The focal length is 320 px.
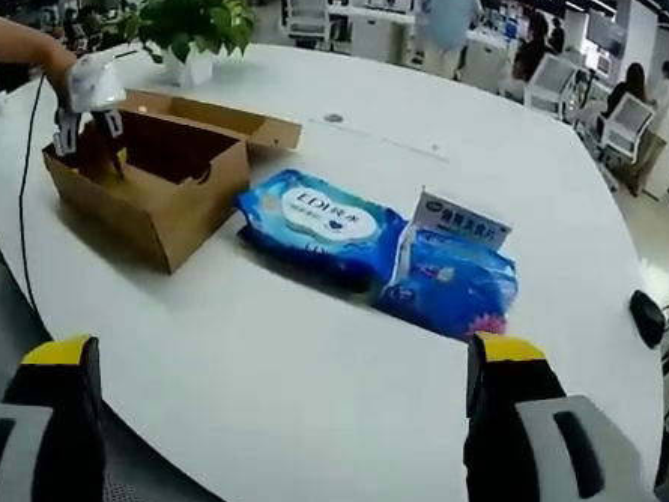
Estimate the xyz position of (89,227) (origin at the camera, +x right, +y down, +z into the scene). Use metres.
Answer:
(-0.324, -0.020, 0.331)

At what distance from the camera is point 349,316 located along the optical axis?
305mm

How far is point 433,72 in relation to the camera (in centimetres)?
243.7

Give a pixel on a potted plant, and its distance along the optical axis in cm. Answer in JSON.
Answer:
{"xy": [191, 20], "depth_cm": 55.1}

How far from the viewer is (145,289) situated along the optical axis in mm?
289

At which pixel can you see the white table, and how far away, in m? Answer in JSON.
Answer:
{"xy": [296, 373], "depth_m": 0.261}

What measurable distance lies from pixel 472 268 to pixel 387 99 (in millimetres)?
570

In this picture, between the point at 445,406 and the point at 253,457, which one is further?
the point at 445,406

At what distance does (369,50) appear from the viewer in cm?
273.6

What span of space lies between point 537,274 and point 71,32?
6.74 m

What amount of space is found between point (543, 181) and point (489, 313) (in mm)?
417

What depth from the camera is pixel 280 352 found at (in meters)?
0.27

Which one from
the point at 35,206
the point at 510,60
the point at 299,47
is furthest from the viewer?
the point at 299,47

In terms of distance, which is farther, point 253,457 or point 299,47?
point 299,47

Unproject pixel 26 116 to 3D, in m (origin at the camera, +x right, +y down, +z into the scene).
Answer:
(-0.978, -0.395, 0.579)

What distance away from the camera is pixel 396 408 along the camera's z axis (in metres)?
0.25

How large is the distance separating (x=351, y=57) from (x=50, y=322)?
44.94 inches

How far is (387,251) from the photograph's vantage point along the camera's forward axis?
12.30 inches

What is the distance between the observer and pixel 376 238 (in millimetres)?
325
